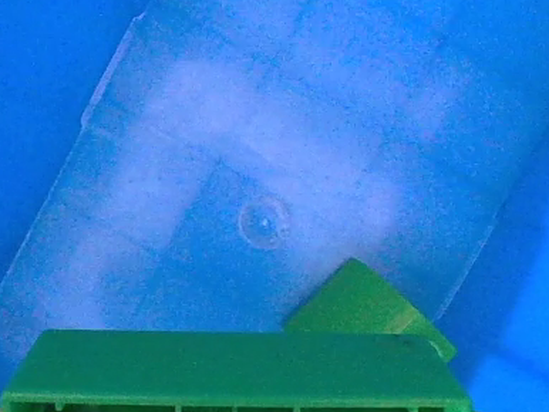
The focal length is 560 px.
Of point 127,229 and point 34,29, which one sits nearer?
point 34,29

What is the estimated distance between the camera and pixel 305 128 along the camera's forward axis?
17.3 centimetres

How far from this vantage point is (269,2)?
0.560 feet

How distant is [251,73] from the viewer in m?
0.17

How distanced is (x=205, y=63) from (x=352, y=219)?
65mm

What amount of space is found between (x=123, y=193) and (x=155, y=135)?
20mm

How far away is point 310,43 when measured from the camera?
17.3 centimetres

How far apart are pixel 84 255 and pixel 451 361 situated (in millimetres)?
113

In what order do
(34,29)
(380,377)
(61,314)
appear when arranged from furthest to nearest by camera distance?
(61,314)
(34,29)
(380,377)

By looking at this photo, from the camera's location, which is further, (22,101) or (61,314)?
(61,314)

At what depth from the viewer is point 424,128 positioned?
177 mm

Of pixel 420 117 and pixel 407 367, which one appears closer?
pixel 407 367

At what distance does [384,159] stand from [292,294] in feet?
0.17

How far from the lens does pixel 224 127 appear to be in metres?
0.17

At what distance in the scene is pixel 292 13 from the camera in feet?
0.56

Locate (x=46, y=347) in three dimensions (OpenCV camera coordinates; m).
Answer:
(-0.034, 0.021, 0.080)

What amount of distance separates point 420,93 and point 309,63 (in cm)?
3.5

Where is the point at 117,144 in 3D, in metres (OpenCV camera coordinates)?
(-0.048, -0.019, 0.167)

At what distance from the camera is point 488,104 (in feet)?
0.59

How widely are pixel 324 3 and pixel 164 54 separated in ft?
0.17

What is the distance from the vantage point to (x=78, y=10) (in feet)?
0.40

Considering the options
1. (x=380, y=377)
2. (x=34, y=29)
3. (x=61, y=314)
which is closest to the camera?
(x=380, y=377)

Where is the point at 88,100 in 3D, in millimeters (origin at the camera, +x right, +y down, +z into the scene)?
(-54, -31, 160)
